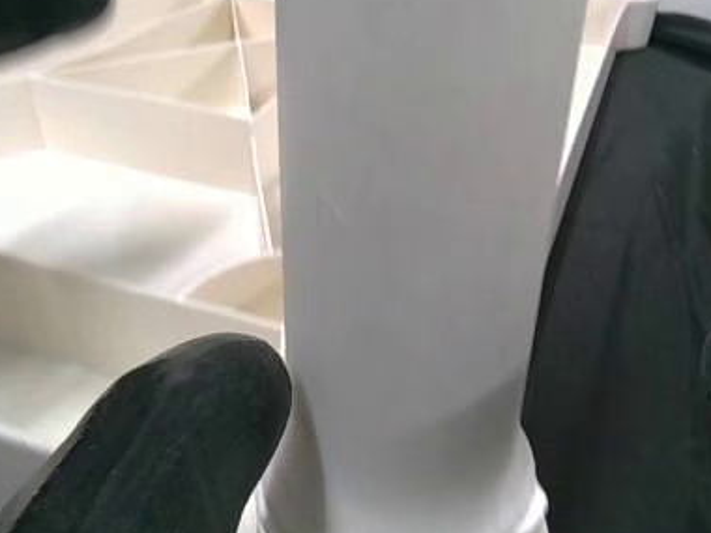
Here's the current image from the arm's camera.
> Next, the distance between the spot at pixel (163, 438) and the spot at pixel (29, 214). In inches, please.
9.6 in
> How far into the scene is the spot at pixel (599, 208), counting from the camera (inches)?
12.9 in
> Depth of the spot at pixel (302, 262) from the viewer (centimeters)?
9.7 cm
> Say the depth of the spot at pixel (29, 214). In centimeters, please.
28.9 cm
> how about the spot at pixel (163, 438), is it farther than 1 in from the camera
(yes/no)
yes
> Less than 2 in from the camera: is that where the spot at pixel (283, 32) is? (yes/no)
no
